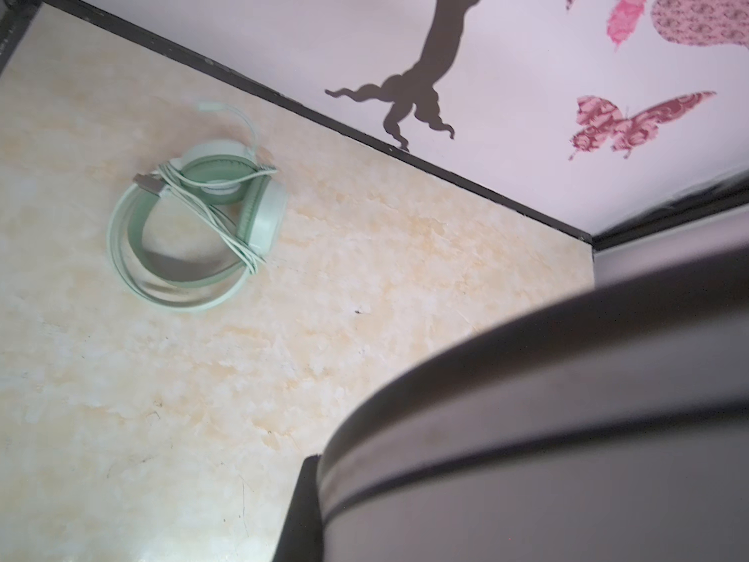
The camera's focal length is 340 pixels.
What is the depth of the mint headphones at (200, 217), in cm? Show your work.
True size ≈ 22.2 cm
Edge pixels: (135, 292), (254, 157)
Size in the image = sqrt((254 - 135)^2 + (292 - 157)^2) = 180 px
Depth = focal length * true size / size in the image = 340 * 22.2 / 180 = 41.9 cm
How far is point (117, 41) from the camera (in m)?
0.490
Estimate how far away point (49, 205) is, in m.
0.413
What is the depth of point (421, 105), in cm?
58.3
